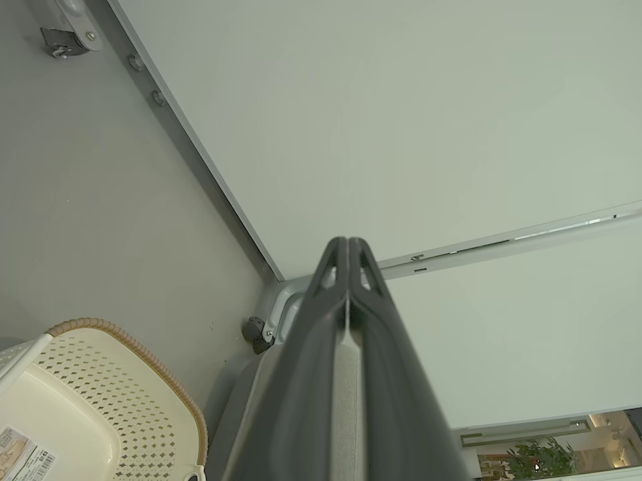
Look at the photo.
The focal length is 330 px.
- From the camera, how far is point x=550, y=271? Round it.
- ~88 cm.
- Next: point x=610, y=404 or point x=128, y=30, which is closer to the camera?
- Point x=128, y=30.
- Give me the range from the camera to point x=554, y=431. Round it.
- ~397 cm.
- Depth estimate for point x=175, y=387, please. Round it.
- ~48 cm.
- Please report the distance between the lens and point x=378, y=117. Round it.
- ~69 cm.
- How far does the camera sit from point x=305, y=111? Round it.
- ~70 cm.
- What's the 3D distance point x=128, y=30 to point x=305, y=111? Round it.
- ~39 cm.
